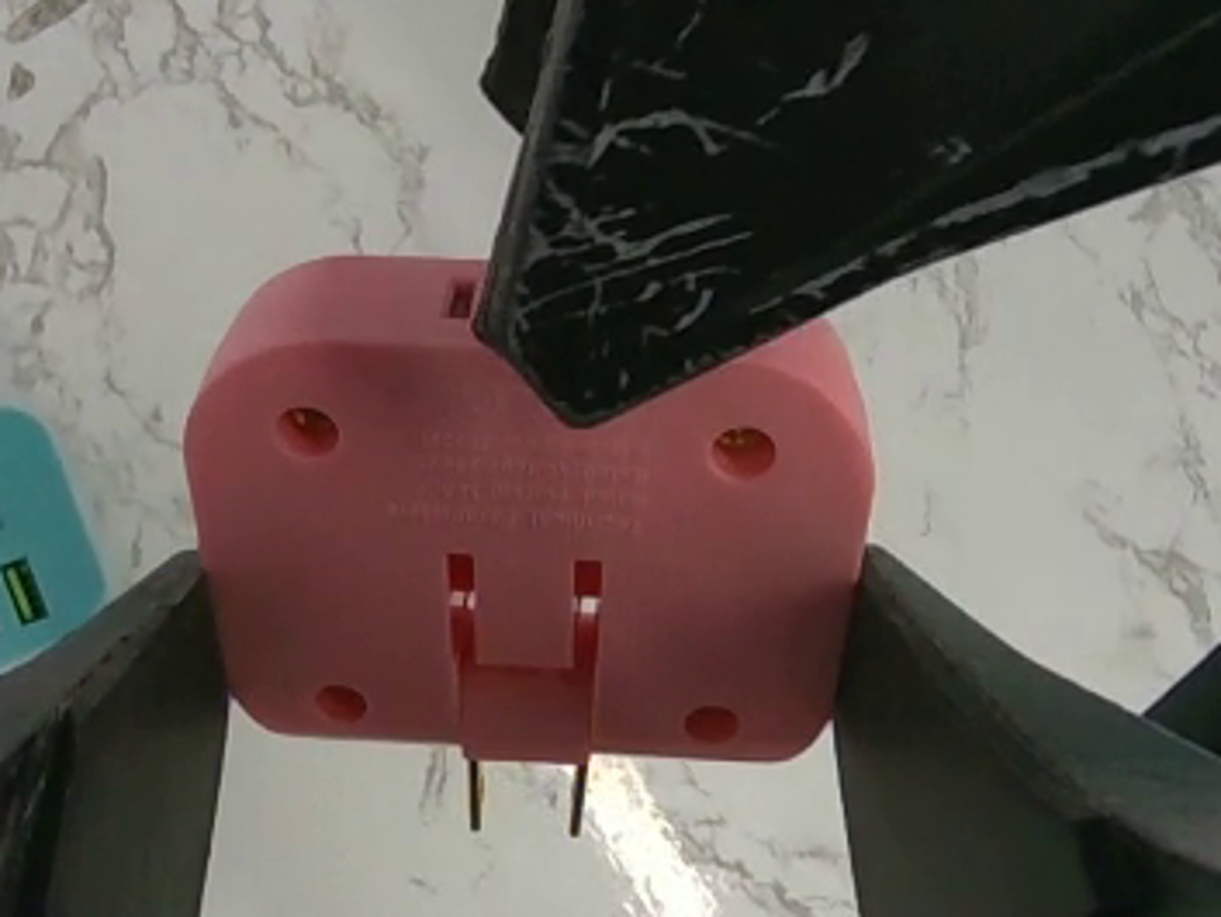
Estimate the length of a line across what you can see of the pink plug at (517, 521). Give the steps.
Physical span: about 6.4 cm
Opposite edges: (186, 464), (858, 580)
Span in pixels = sqrt((858 - 186)^2 + (580 - 464)^2) = 682 px
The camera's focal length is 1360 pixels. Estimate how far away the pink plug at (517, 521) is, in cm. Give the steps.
Depth = focal length * physical span / span in pixels = 1360 * 6.4 / 682 = 12.8 cm
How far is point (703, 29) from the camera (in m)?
0.08
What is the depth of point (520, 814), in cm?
31.1
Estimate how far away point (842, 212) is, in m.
0.09
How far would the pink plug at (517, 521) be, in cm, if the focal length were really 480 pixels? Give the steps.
Depth = focal length * physical span / span in pixels = 480 * 6.4 / 682 = 4.5 cm
